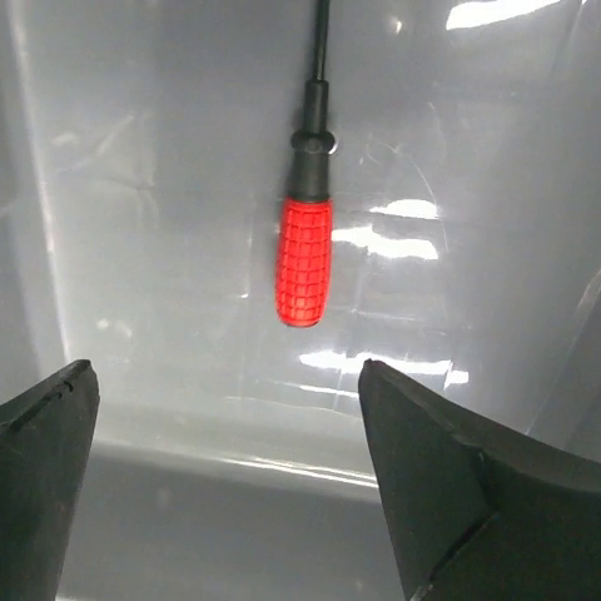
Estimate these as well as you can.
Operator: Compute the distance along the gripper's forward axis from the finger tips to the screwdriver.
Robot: 0.070 metres
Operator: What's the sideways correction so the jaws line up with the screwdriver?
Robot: right by 0.029 metres
